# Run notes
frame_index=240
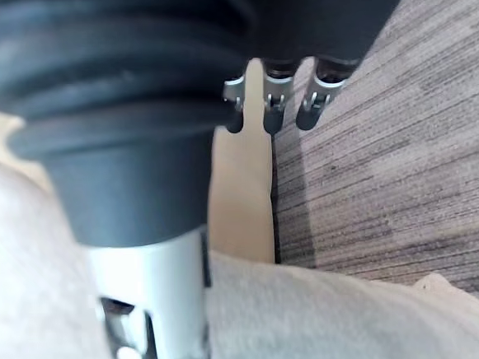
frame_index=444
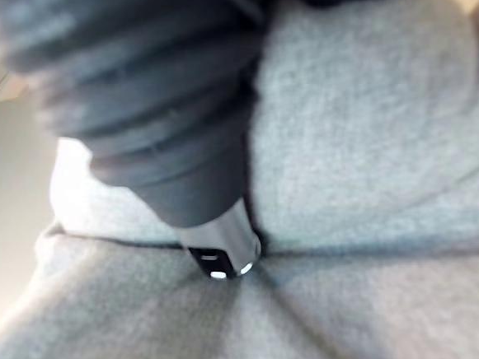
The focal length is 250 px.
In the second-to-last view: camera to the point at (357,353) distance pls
11.2 centimeters

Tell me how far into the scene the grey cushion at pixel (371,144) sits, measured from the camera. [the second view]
6.1 centimeters

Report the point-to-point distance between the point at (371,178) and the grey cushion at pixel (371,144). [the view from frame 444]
2.0 centimeters

